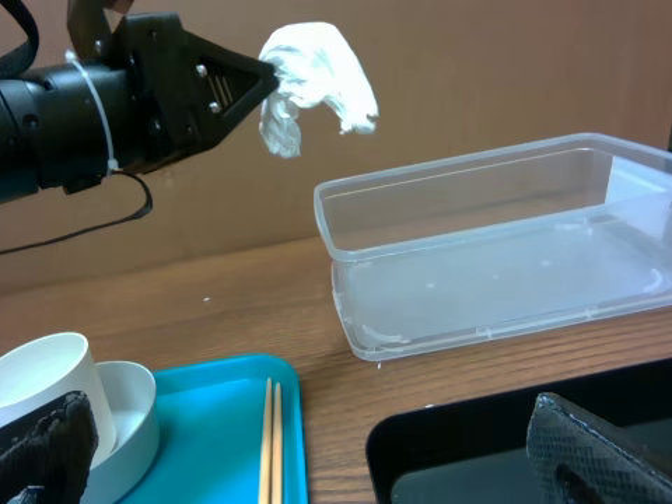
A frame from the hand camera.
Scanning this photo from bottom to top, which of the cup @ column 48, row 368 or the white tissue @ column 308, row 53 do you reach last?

the white tissue

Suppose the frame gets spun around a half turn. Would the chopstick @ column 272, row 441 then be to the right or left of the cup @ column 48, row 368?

left

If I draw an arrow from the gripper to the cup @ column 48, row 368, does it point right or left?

left

